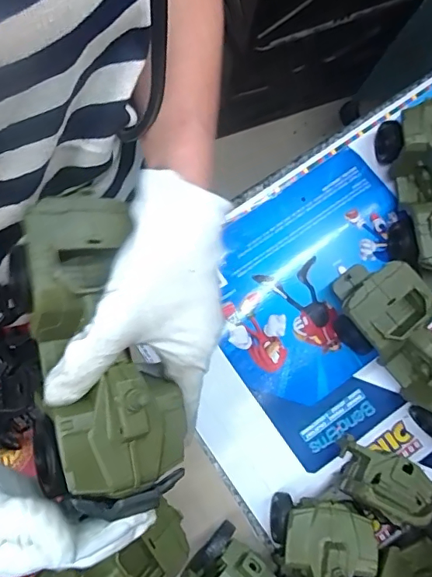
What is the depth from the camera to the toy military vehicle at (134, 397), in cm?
29.4
